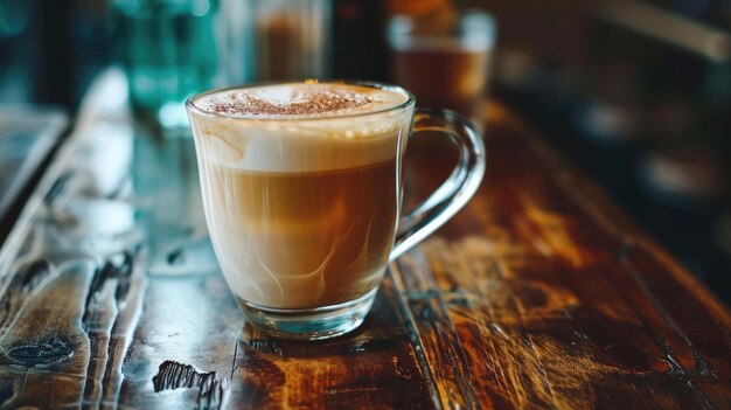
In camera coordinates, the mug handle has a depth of 50.6 centimetres.
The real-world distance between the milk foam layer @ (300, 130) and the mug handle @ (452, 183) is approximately 9.7 centimetres.
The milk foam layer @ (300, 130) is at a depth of 43.2 centimetres.
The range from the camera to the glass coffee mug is 44.4 centimetres.
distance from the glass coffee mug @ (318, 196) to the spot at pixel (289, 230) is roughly 1.8 centimetres
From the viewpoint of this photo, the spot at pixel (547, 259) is 55.2 centimetres away.
